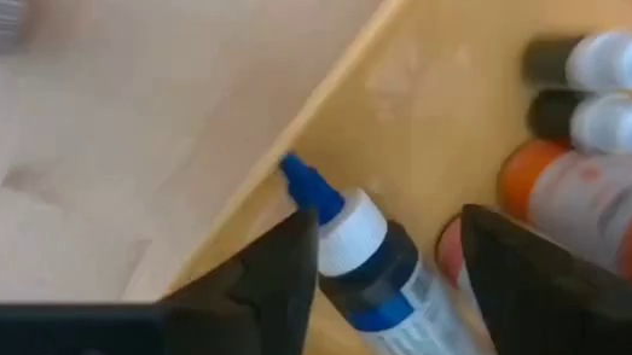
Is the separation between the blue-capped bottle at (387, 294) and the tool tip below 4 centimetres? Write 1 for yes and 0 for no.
1
